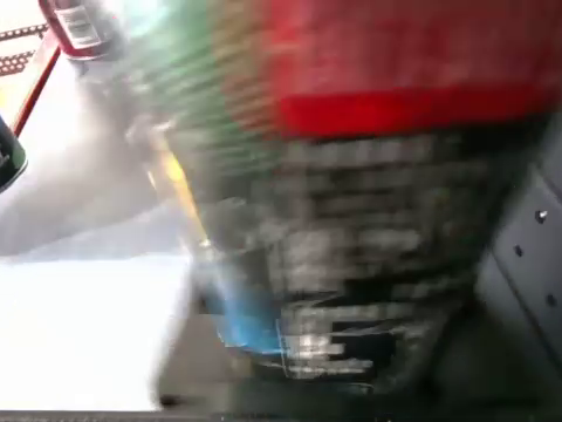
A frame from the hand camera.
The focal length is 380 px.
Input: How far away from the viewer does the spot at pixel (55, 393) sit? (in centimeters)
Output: 17.9
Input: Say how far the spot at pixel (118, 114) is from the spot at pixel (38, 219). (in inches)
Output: 4.4
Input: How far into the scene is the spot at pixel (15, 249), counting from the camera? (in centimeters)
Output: 23.8
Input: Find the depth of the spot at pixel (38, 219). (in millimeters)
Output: 255
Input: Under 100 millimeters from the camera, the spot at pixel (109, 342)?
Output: no
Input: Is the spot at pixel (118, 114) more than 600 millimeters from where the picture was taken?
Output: no
